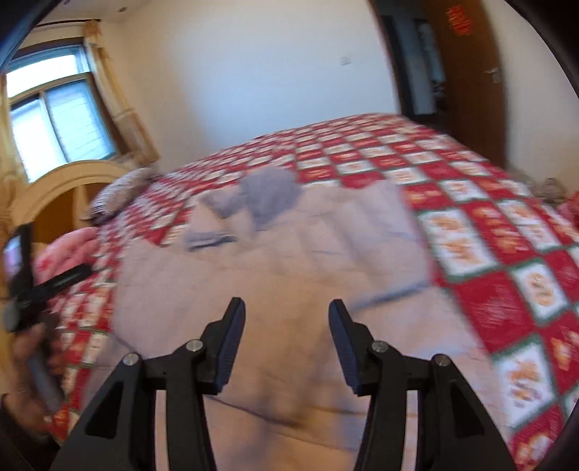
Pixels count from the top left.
**I'd like the distance from the camera to pixel 218,101. I need it in cm. Just the number.**
168.7

**Which is closer to the camera if you compare pixel 416,323 and pixel 425,114?**
pixel 416,323

**From the camera's point of view, which is nearer: pixel 159,121 or pixel 299,230?**
pixel 299,230

**Which one is more distant from the lens: pixel 467,299 or pixel 93,208?**
pixel 93,208

